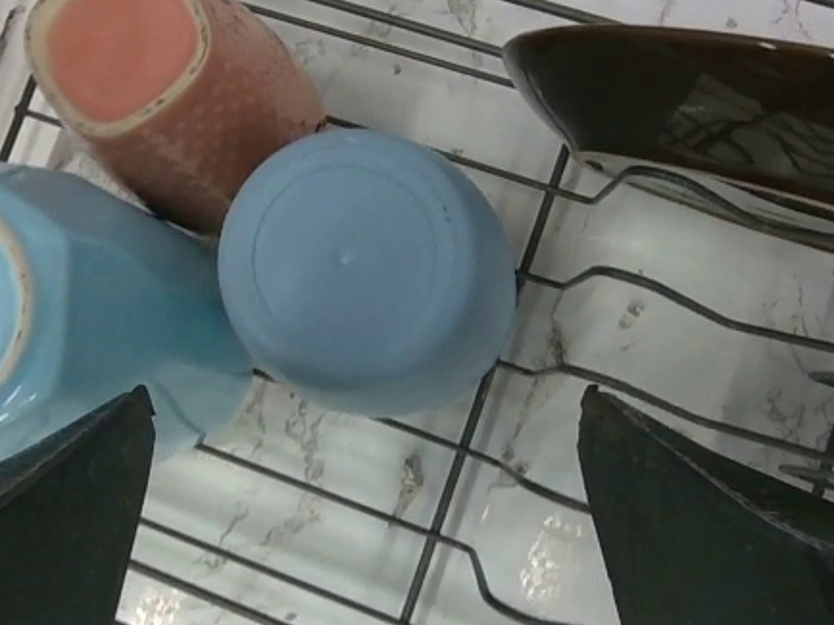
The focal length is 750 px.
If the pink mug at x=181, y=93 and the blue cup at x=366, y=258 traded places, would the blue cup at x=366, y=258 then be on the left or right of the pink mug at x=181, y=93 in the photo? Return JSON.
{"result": "left"}
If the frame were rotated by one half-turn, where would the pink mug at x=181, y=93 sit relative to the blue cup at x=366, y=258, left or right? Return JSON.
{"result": "right"}
